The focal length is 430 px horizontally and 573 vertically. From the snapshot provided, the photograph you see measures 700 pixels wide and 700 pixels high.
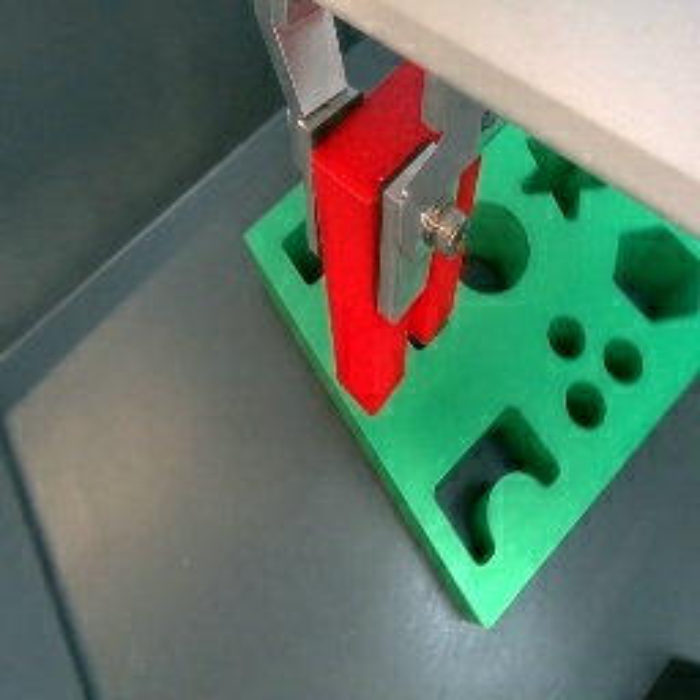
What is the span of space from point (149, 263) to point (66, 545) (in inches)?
6.51

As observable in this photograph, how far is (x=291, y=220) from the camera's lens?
28.7cm

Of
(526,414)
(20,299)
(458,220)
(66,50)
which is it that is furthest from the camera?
(20,299)

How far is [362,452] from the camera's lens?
28.8 centimetres

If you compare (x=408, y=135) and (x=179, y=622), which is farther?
(x=179, y=622)

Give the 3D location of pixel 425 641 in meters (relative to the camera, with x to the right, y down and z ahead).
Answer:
(0.049, 0.130, 0.253)

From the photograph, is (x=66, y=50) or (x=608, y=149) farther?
(x=66, y=50)

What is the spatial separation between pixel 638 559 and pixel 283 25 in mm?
291

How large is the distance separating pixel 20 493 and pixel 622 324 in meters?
0.402

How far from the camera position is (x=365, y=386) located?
0.181 m

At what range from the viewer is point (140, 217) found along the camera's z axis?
0.348 m

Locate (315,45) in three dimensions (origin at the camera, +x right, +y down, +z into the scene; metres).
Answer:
(-0.007, -0.063, 0.117)

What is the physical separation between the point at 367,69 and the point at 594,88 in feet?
1.192

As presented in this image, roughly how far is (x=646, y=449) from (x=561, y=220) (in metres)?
0.124

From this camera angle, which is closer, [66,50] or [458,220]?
[458,220]

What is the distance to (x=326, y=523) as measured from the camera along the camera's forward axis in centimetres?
27.6

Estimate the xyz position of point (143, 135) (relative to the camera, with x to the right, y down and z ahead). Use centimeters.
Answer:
(-14.7, -12.0, 31.4)

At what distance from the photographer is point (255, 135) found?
1.225 ft

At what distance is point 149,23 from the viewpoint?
278mm

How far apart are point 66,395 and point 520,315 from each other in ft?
1.054

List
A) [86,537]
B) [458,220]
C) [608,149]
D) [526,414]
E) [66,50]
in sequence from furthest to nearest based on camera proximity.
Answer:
[86,537] > [66,50] > [526,414] > [458,220] > [608,149]

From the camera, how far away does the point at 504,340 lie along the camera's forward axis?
251 mm

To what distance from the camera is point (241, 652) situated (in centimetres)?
25.8
